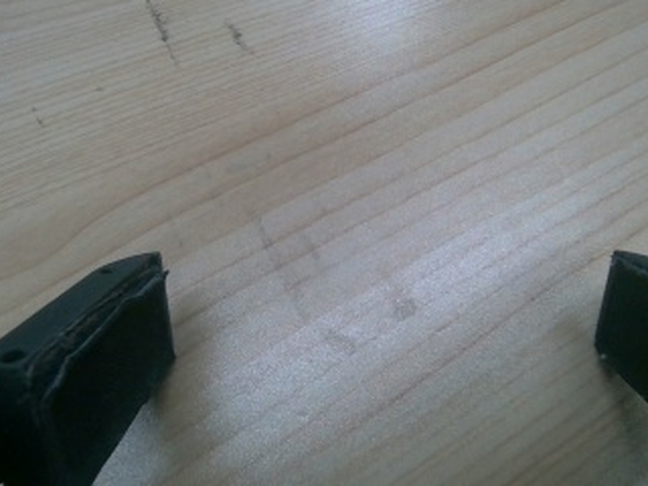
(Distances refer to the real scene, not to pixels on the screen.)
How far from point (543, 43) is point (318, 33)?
0.234 ft

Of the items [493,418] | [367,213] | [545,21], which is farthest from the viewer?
[545,21]

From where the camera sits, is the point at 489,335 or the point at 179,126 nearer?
the point at 489,335

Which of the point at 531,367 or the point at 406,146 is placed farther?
the point at 406,146

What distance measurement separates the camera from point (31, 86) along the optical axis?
0.133 m

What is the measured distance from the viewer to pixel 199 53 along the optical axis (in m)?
0.137

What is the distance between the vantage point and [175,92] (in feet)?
0.428

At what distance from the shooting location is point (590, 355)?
94 mm

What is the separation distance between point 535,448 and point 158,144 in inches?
4.61

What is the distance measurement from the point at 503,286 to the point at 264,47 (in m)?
0.101

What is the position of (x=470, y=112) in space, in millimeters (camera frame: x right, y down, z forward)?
(42, -37, 124)

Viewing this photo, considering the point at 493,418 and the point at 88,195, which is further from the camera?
the point at 88,195

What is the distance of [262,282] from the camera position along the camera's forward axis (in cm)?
10.3

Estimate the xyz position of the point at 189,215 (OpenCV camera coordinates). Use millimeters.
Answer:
(-34, -7, 112)

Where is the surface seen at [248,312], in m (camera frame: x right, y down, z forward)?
(-0.017, 0.016, 0.100)

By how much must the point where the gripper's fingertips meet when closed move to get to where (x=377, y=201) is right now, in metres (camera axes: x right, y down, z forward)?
(0.000, -0.017, 0.000)

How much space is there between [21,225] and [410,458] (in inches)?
4.25

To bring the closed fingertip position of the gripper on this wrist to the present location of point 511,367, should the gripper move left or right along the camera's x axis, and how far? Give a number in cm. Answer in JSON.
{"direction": "right", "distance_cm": 2.7}

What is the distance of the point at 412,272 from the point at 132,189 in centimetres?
7.5

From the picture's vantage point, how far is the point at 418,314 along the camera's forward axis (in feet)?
0.325

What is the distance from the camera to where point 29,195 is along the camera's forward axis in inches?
4.56

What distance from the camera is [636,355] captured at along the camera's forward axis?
0.232ft

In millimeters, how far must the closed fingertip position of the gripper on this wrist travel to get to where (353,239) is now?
11

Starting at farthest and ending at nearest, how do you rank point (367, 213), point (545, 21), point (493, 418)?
point (545, 21) > point (367, 213) > point (493, 418)

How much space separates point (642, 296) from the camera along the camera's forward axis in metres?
0.068

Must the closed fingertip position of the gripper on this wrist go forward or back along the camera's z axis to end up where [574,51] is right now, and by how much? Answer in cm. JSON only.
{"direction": "forward", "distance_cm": 2.2}

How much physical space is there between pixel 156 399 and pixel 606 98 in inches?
5.65
